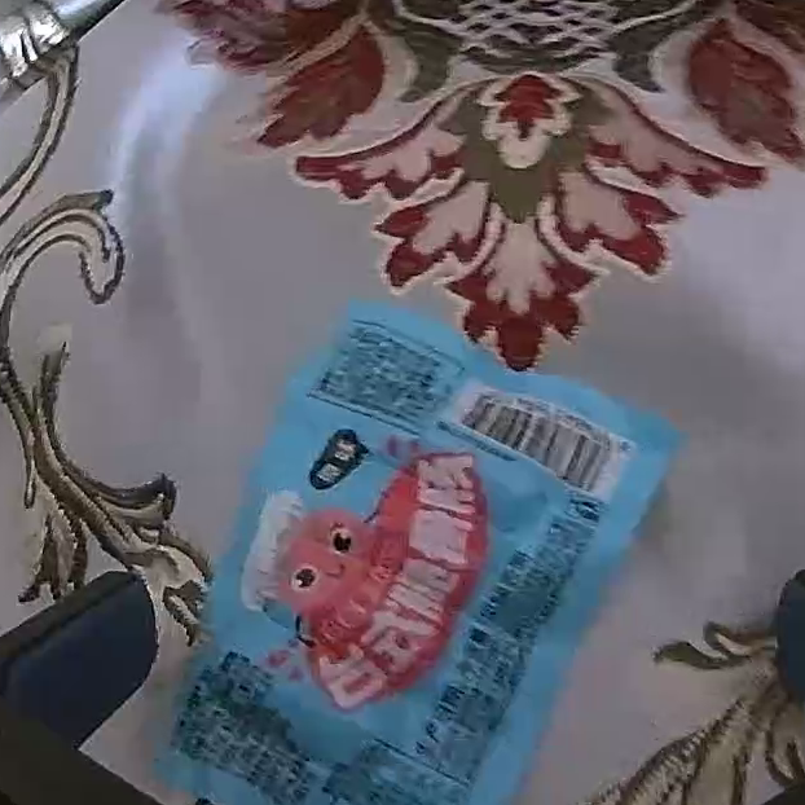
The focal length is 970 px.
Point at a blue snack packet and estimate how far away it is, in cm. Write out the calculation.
Pixel: (436, 522)
Edge pixels: (237, 525), (563, 672)
Size in pixels = sqrt((563 - 237)**2 + (672 - 525)**2) = 358 px
Real size ~ 5.9 cm
Depth = focal length * real size / size in pixels = 970 * 5.9 / 358 = 16.0 cm
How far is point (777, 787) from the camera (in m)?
0.129
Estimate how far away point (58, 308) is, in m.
0.174
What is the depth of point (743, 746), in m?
0.135
